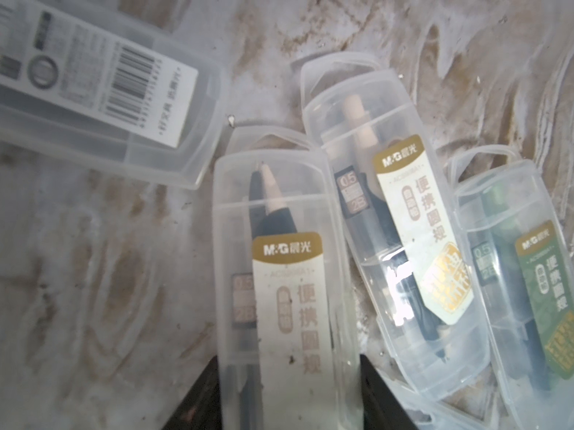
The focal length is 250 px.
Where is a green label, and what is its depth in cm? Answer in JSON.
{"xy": [538, 251], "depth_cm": 10.8}
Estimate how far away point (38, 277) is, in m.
0.09
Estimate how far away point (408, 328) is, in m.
0.11
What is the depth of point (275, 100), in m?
0.10
